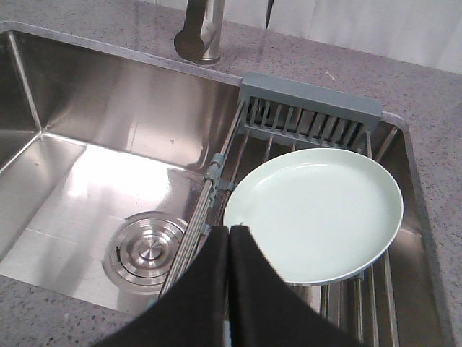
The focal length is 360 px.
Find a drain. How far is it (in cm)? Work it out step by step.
Position in the image: (141, 249)
Edge pixels: (125, 289), (156, 212)
Size in the image = √((156 - 125)² + (289 - 212)²) = 83 px
Actual size ≈ 12.6 cm
Depth = focal length · actual size / size in the image = 360 · 12.6 / 83 = 54.7 cm
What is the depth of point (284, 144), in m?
0.541
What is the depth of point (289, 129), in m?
0.534
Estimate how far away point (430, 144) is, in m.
0.450
